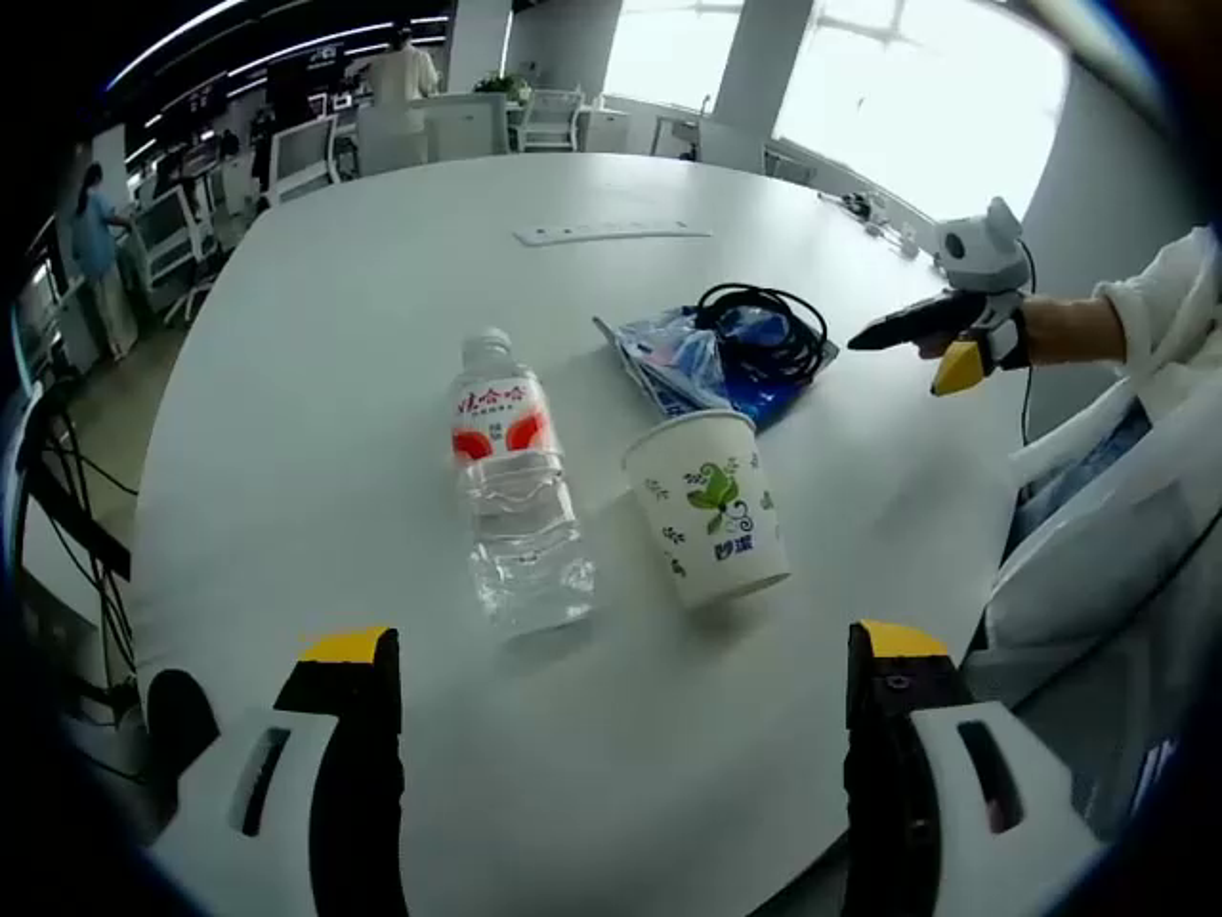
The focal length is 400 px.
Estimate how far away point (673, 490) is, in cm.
17.9
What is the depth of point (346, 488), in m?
0.198
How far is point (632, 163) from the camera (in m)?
0.854
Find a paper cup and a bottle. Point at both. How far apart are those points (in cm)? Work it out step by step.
Paper cup: at (694, 469), depth ≈ 17.8 cm
Bottle: at (531, 572), depth ≈ 16.3 cm
Gap in the image plane ≈ 8.2 cm
Depth gap = 17.8 − 16.3 = 1.5 cm
Distance = √(gap in the image plane² + depth gap²) = √(8.2² + 1.5²) = 8.3 cm
